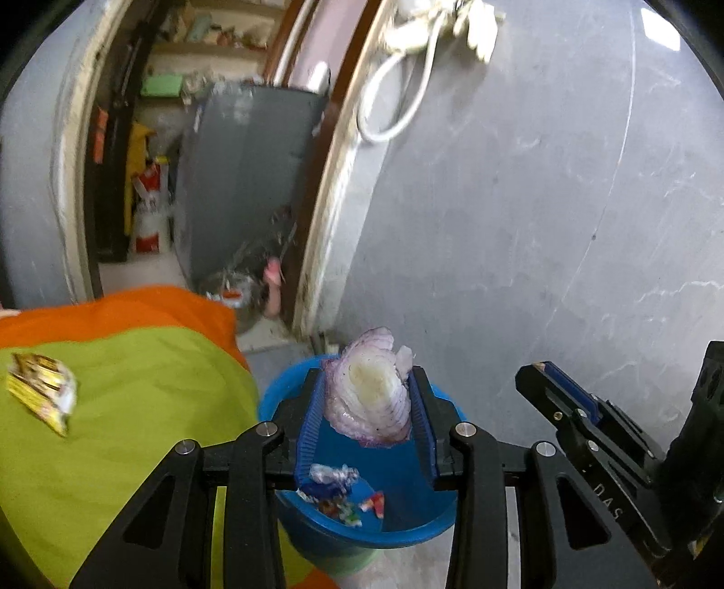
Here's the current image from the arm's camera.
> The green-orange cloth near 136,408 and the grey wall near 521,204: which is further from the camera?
grey wall
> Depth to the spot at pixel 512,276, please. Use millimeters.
515
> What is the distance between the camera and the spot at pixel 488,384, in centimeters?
58.4
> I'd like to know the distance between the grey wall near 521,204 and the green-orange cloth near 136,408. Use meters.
0.646
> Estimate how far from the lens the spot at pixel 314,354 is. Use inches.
38.1
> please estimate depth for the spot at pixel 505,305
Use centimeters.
53.7
